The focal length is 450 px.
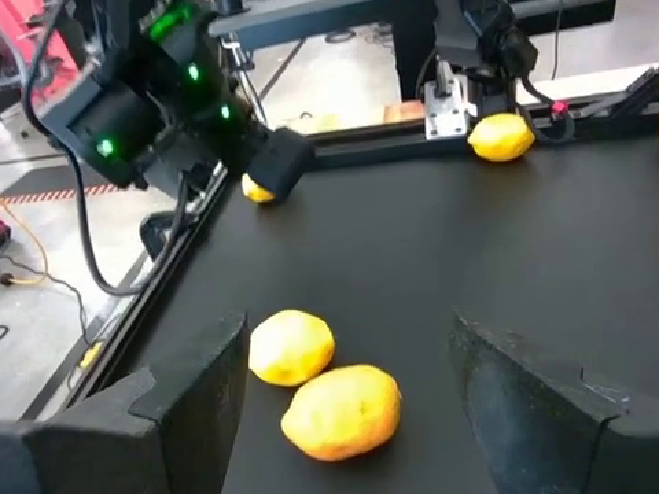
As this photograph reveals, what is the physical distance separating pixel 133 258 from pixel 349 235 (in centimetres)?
192.1

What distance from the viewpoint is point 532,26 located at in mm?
812

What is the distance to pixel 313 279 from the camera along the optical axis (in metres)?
0.446

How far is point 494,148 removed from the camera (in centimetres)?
52.3

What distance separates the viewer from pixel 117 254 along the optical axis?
7.237ft

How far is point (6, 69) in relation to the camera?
12.981 ft

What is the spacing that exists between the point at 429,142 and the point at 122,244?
6.808 ft

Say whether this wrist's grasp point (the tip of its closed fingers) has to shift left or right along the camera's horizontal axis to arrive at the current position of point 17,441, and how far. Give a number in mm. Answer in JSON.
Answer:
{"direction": "left", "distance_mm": 30}

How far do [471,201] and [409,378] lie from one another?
9.21 inches

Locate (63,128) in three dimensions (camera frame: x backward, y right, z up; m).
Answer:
(-0.298, -0.183, 0.082)

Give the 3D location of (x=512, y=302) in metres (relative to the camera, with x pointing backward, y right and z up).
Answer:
(-0.373, 0.151, -0.046)

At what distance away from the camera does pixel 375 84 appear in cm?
309.8

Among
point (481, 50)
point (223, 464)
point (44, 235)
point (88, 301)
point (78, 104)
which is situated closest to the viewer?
point (223, 464)

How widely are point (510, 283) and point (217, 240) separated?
1.077 ft

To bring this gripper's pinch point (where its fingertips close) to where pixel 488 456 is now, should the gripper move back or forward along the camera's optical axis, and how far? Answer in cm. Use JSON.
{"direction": "back", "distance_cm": 2.3}

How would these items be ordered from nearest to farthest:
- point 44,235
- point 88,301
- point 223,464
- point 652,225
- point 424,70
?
point 223,464 < point 652,225 < point 424,70 < point 88,301 < point 44,235

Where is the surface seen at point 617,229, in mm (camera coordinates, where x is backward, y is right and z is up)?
(-413, 261, 16)

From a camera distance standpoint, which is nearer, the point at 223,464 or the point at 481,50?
the point at 223,464

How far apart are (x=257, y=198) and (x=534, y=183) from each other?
328 mm

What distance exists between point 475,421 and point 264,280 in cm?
38.2

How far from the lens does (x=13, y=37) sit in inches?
147.05

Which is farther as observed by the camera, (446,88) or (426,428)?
(446,88)

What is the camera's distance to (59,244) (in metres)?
2.398

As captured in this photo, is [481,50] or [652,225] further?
[481,50]

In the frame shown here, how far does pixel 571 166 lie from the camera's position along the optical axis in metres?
0.502

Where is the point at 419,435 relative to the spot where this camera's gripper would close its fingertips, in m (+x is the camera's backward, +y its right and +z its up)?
(-0.192, 0.055, -0.108)

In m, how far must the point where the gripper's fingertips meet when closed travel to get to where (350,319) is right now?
0.289
